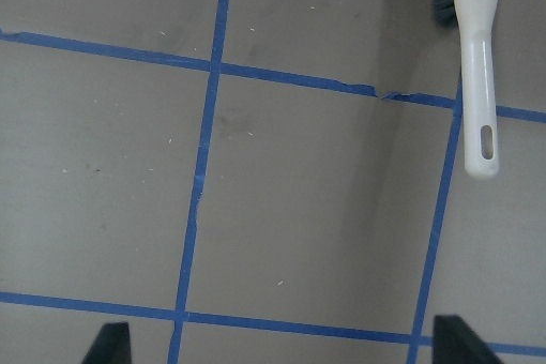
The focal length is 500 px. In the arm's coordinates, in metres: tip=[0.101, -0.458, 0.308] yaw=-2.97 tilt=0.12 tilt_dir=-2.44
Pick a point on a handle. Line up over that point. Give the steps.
Handle: pixel (480, 127)
Where the gripper would land: (223, 199)
Offset right in the picture: about 0.200 m
Offset up in the picture: about 0.062 m
Picture right, in the arm's axes = (cos(yaw), sin(yaw)) = (cos(-2.97), sin(-2.97)) = (-0.985, -0.171)
Picture up, in the arm's axes = (-sin(yaw), cos(yaw)) = (0.171, -0.985)
Move = offset right * picture right + offset up * picture up = 0.200 * (-0.985, -0.171) + 0.062 * (0.171, -0.985) = (-0.186, -0.095) m
New position = tip + move = (0.101, -0.458) + (-0.186, -0.095) = (-0.085, -0.553) m
Length of the move = sqrt((-0.186)^2 + (-0.095)^2) = 0.209 m
Lined up before moving (within 0.02 m)? 0.209 >= 0.02, so no
